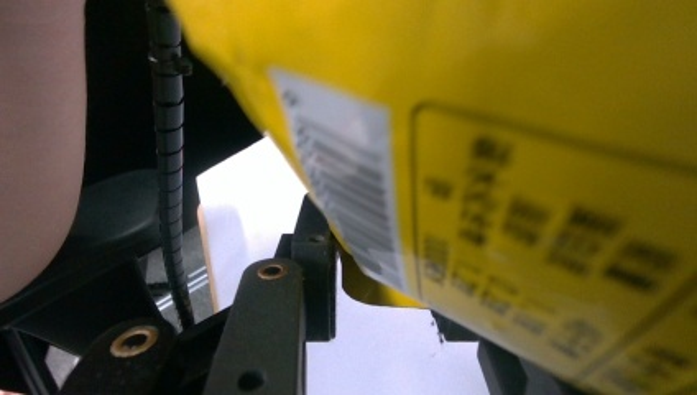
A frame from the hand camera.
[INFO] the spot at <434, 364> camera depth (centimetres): 17
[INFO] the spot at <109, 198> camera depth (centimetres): 25
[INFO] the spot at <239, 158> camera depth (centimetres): 36
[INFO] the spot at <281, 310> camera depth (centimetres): 6
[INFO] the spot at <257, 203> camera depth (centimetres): 31
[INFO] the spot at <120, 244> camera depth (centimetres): 22
